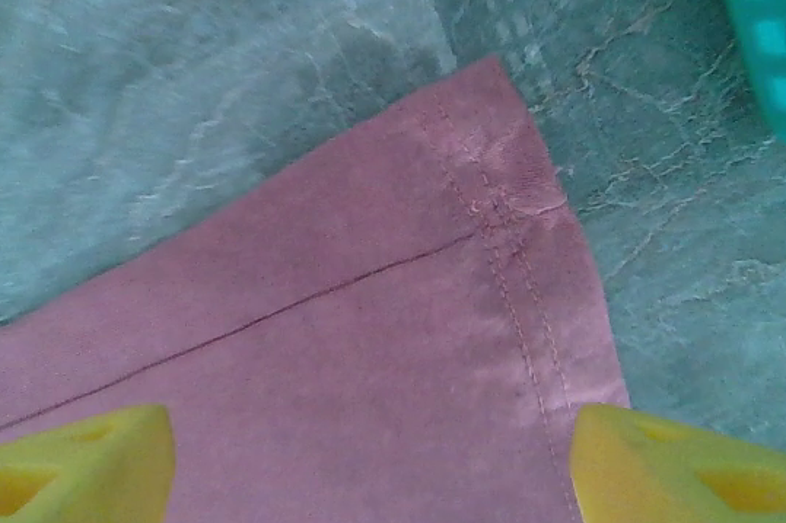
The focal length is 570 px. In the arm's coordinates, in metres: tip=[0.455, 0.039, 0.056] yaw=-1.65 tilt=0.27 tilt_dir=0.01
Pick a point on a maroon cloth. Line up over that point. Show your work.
Maroon cloth: at (372, 345)
Where the gripper would land: (376, 339)
Gap right in the picture ≈ -0.001 m
Gap up in the picture ≈ -0.002 m
Picture right, in the arm's axes = (cos(yaw), sin(yaw)) = (cos(-1.65), sin(-1.65)) = (-0.079, -0.997)
Picture up, in the arm's axes = (-sin(yaw), cos(yaw)) = (0.997, -0.079)
Move = gap right × picture right + gap up × picture up = -0.001 × (-0.079, -0.997) + (-0.002) × (0.997, -0.079) = (-0.002, 0.001) m
Goal = tip + move = (0.455, 0.039) + (-0.002, 0.001) = (0.453, 0.040) m
Length of the move = √((-0.002)² + 0.001²) = 0.002 m
Lined up before moving (within 0.02 m)? 0.002 < 0.02, so yes
